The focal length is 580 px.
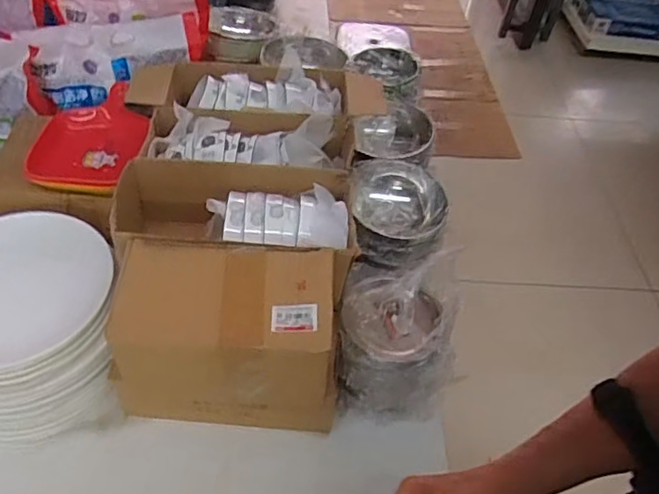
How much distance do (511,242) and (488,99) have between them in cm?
76.9

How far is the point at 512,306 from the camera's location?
165.4cm

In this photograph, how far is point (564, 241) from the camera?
70.19 inches

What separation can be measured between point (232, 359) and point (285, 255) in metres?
0.130

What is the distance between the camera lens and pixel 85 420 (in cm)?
73.2

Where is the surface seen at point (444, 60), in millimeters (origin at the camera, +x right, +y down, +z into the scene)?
(475, -769, 2400)

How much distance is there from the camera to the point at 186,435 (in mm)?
756

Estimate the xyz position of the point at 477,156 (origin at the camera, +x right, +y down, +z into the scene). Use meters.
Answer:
(0.509, -0.313, 2.019)

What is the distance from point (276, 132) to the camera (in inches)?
32.36

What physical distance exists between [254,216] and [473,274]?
105.4 centimetres

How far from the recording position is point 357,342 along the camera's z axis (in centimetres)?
70.2

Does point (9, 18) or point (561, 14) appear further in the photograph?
point (561, 14)

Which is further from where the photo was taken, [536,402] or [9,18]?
[536,402]

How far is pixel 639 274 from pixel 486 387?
0.555m

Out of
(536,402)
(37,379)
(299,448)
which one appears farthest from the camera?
(536,402)

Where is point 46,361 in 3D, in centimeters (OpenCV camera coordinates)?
(-32.3, 13.0, 66.2)

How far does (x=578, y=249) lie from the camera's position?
1.763 m

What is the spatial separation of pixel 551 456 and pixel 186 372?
0.361 metres

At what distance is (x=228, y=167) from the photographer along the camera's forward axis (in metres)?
0.736

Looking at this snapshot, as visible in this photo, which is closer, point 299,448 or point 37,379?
point 37,379

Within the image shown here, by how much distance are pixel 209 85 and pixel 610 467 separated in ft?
2.332

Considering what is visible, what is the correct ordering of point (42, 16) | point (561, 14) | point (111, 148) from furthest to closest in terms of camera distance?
point (561, 14), point (42, 16), point (111, 148)

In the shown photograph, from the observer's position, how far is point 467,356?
65.57 inches
